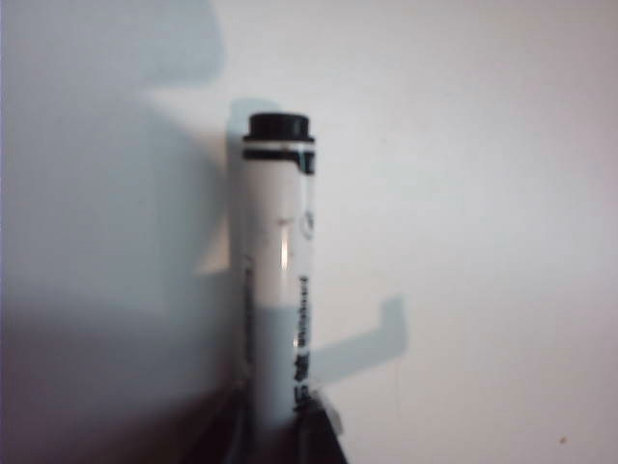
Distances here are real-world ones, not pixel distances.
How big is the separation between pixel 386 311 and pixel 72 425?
0.08 meters

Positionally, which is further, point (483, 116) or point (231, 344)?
point (483, 116)

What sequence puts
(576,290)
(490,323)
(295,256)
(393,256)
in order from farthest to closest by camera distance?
(576,290) → (490,323) → (393,256) → (295,256)

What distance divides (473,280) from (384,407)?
51 mm

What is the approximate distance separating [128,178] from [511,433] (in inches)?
6.33

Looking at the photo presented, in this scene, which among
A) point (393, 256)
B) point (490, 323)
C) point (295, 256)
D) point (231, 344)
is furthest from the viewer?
point (490, 323)

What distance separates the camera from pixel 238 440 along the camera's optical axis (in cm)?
8.7

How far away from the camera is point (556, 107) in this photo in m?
0.16

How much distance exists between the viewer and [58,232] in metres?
0.09

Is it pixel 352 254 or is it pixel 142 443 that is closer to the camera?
pixel 142 443

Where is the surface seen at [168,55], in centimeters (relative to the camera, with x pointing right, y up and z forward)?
(-3.2, 3.8, 9.4)

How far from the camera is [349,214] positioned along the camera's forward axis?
0.396ft

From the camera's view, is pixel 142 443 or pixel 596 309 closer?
pixel 142 443

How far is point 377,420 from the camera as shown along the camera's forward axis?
5.24 inches

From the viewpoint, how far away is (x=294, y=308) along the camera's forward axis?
8.7 cm

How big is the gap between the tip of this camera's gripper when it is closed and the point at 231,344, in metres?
0.02

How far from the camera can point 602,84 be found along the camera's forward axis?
17.2 cm

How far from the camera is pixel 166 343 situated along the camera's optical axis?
0.328 ft

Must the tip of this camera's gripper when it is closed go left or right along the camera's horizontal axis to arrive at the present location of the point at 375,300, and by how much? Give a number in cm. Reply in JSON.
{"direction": "right", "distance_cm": 2.6}

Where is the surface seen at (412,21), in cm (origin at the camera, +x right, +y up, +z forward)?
(2.7, 6.0, 12.5)

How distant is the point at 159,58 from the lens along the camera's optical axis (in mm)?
93

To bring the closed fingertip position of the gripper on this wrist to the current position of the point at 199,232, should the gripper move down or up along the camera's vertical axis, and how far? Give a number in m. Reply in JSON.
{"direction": "up", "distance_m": 0.038}

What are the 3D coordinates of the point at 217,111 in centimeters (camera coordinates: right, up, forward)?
(-2.3, 2.8, 10.0)

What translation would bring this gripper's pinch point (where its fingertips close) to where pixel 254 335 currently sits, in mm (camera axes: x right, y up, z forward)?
(-3, 17, -8)

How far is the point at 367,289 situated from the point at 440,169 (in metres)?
0.04

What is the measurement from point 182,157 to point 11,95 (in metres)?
0.03

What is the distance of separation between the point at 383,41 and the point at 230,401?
0.325 ft
